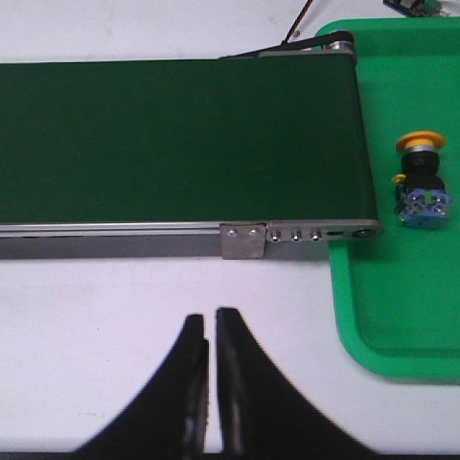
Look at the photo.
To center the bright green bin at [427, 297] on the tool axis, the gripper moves 16 centimeters right and 11 centimeters down.
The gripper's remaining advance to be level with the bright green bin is 22 centimeters.
